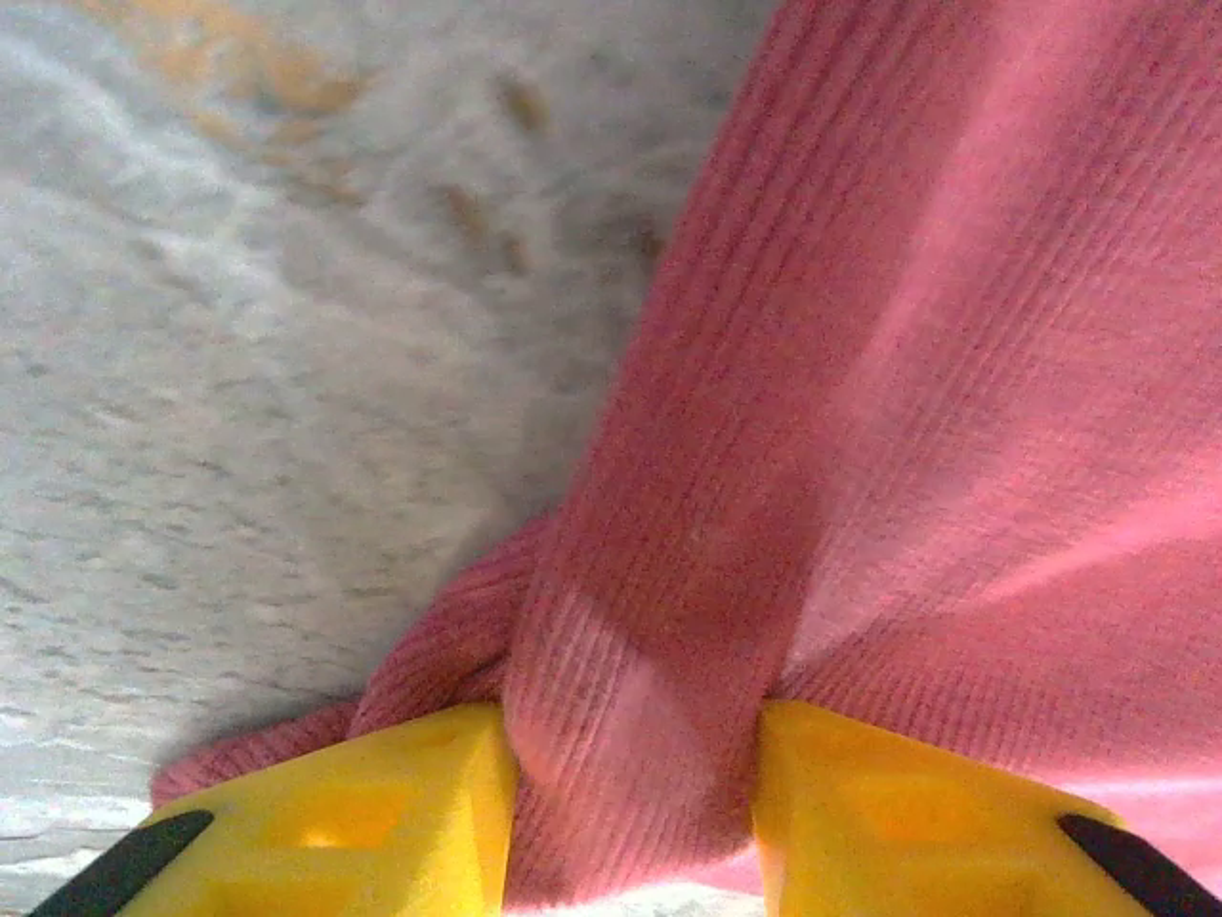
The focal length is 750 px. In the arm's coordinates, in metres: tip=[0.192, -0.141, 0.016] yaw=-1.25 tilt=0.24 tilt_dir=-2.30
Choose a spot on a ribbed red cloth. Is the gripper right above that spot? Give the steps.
Ribbed red cloth: pixel (898, 486)
Spot straight below the gripper: (630, 741)
Error right in the image ≈ 0.027 m
Error up in the image ≈ 0.035 m
Image right, in the arm's axes = (cos(yaw), sin(yaw)) = (cos(-1.25), sin(-1.25)) = (0.315, -0.949)
Image up, in the arm's axes = (-sin(yaw), cos(yaw)) = (0.949, 0.315)
Move = error right · image right + error up · image up = 0.027 · (0.315, -0.949) + 0.035 · (0.949, 0.315) = (0.042, -0.015) m
New position = tip + move = (0.192, -0.141) + (0.042, -0.015) = (0.234, -0.156) m
Length of the move = √(0.042² + (-0.015)²) = 0.045 m
Lined up (within 0.02 m)? 0.045 ≥ 0.02, so no
